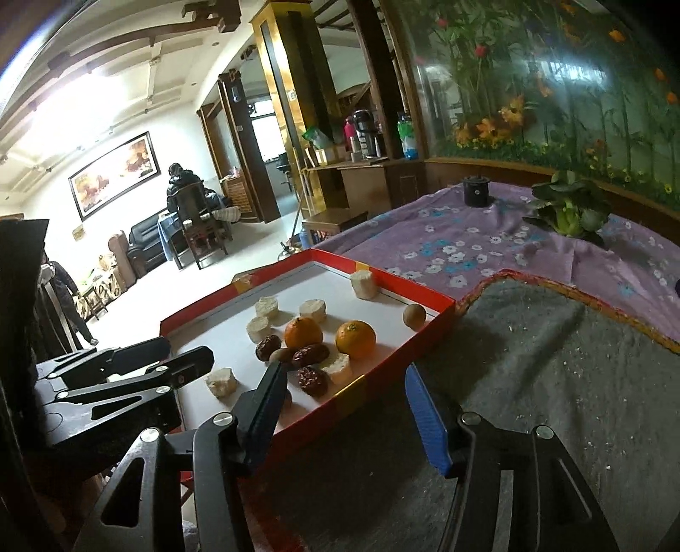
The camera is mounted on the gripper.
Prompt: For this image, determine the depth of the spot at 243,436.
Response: Approximately 69 millimeters.

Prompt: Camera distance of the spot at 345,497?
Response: 133 millimeters.

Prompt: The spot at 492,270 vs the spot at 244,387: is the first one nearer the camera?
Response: No.

